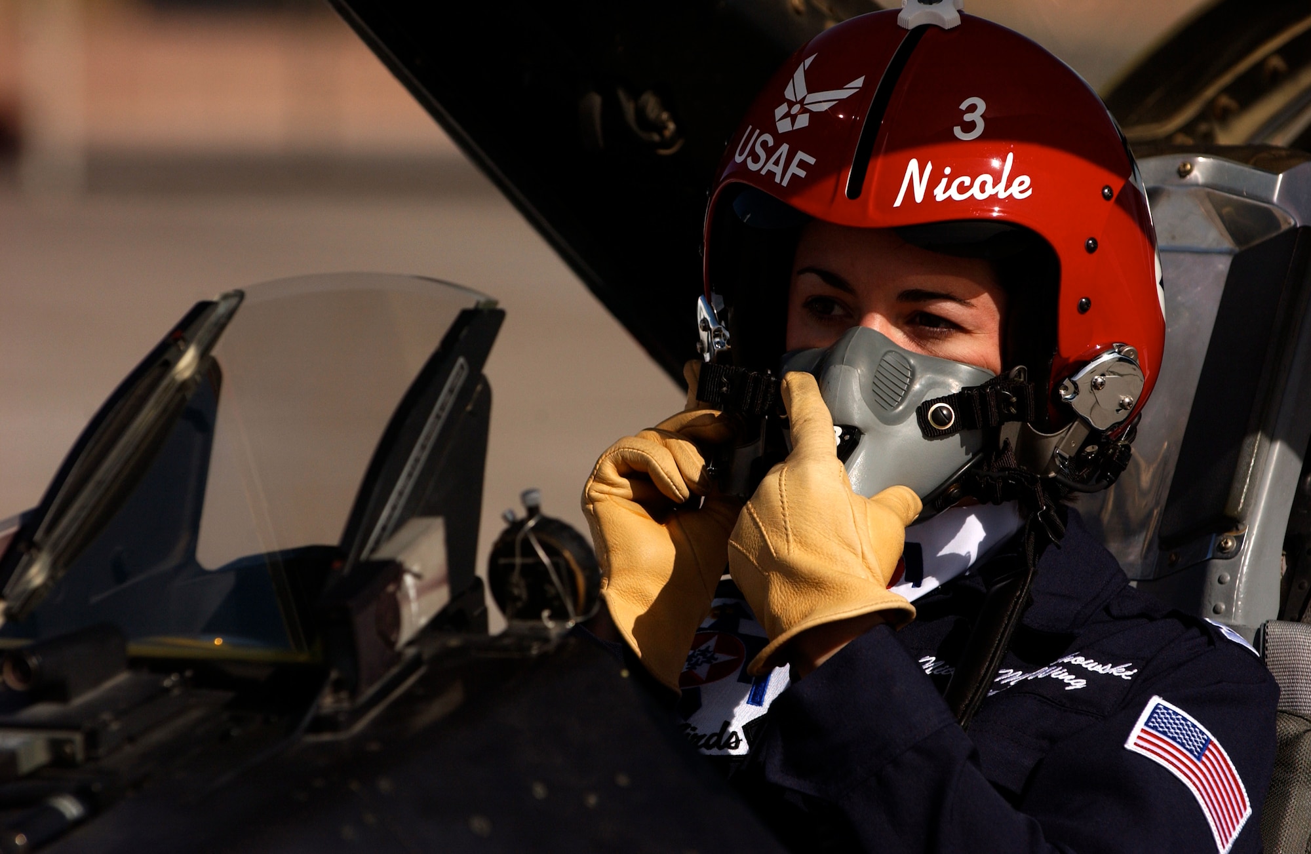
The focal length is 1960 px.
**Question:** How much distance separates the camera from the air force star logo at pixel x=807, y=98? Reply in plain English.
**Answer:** Roughly 120.4 centimetres.

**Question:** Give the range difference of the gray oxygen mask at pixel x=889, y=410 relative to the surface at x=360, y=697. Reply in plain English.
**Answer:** Around 25.6 centimetres, I think.

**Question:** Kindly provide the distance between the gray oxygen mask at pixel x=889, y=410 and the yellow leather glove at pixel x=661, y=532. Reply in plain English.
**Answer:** Close to 14.8 centimetres.

